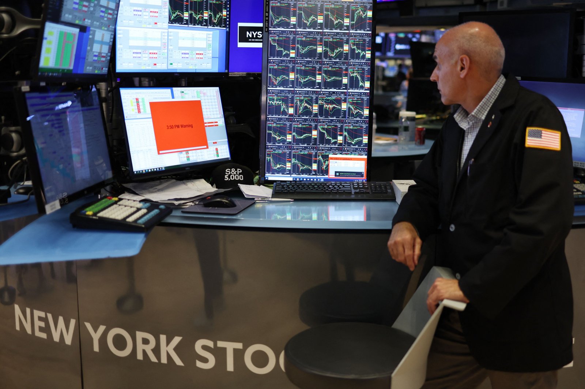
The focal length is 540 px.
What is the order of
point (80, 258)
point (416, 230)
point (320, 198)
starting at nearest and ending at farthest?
point (80, 258), point (416, 230), point (320, 198)

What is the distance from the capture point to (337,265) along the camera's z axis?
1.98 meters

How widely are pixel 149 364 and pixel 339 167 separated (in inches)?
46.2

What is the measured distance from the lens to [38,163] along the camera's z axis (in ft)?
5.57

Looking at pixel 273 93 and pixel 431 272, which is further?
pixel 273 93

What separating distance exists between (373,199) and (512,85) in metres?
0.78

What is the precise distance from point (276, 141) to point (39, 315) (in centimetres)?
123

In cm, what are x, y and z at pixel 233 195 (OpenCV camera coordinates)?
(-26, 0, 234)

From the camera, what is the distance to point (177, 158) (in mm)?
2326

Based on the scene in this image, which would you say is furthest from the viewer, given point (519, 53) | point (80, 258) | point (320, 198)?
point (519, 53)

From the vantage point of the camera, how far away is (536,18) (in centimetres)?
273

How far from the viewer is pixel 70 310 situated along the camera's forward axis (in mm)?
2107

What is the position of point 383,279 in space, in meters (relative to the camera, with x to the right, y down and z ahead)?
(0.34, 0.32, 2.00)

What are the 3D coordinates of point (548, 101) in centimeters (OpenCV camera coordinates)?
(78, -28, 163)

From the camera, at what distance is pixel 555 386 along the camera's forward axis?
1.70 metres

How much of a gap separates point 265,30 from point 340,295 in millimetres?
1232

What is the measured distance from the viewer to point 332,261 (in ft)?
6.47

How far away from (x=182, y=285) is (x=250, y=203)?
0.42m

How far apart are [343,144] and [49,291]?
1.39 metres

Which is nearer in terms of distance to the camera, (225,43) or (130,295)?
(130,295)

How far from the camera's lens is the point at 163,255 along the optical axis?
6.55 ft

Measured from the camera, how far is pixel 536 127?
1.55 metres

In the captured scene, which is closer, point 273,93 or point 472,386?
point 472,386
